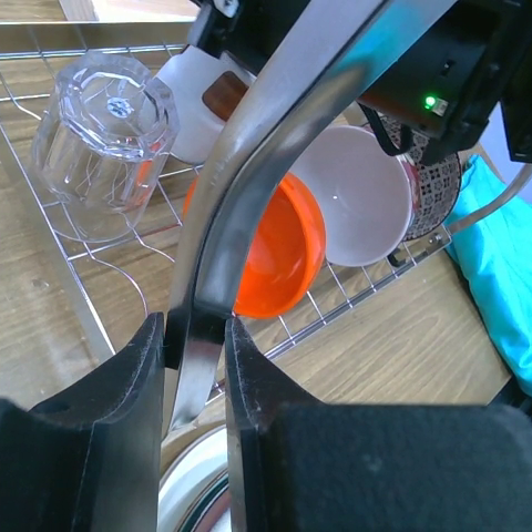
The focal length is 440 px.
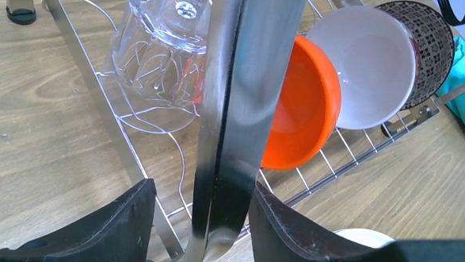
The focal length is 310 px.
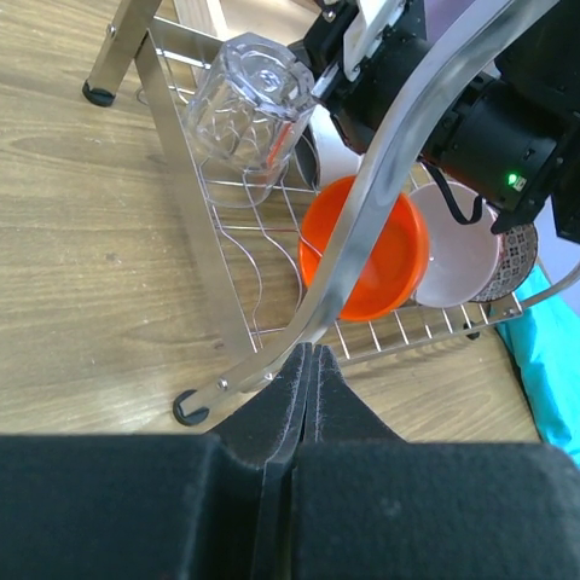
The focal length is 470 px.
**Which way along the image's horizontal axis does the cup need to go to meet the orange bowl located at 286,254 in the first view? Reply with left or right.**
Right

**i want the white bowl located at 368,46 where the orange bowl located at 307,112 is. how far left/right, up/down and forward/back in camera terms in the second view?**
Left by 7.1 cm / down by 6.7 cm / back by 4.5 cm

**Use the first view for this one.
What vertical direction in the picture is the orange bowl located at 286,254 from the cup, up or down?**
Down

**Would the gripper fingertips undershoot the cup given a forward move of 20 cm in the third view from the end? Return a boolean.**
False

